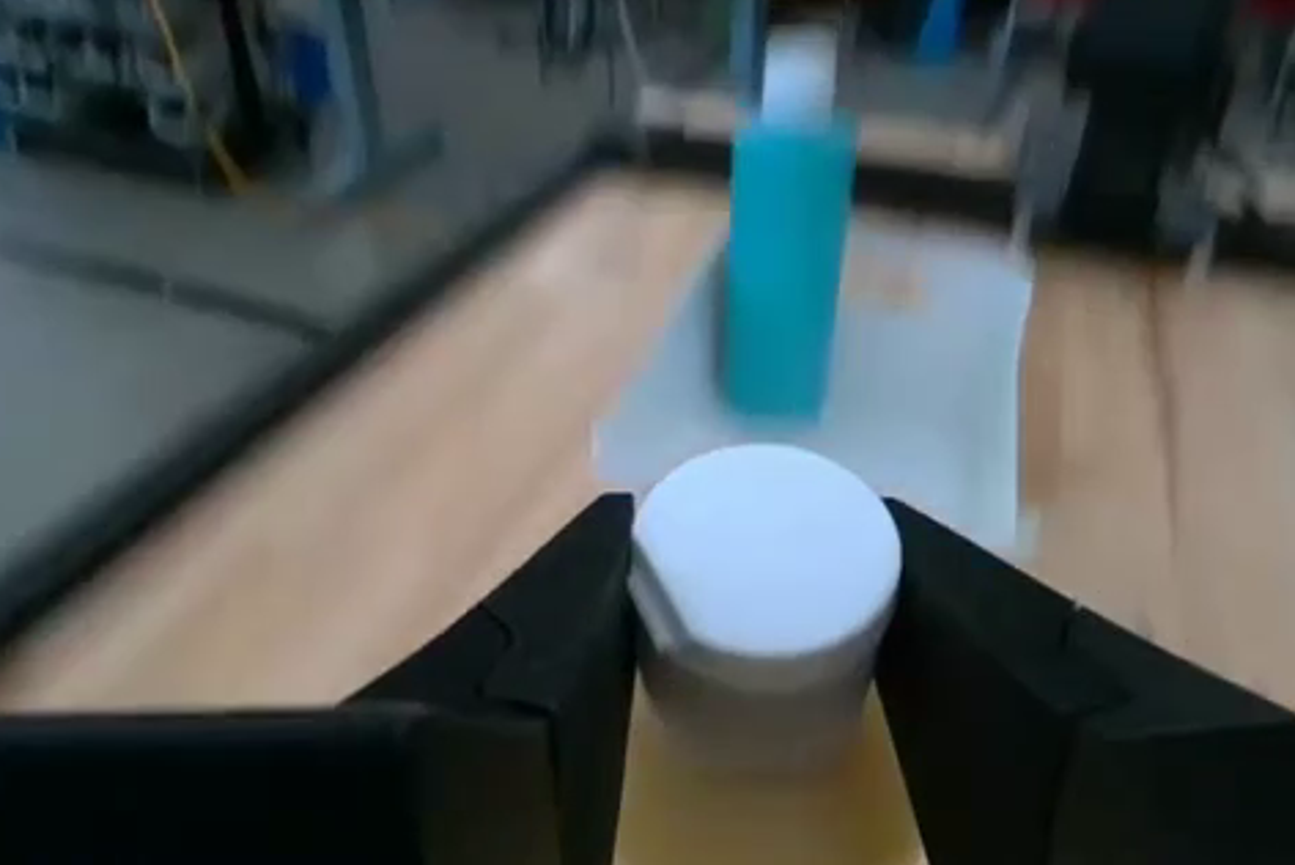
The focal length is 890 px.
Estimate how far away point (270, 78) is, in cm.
291.0
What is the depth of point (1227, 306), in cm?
52.4
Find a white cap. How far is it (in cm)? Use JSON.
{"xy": [808, 105], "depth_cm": 34.2}
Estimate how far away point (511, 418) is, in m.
0.43
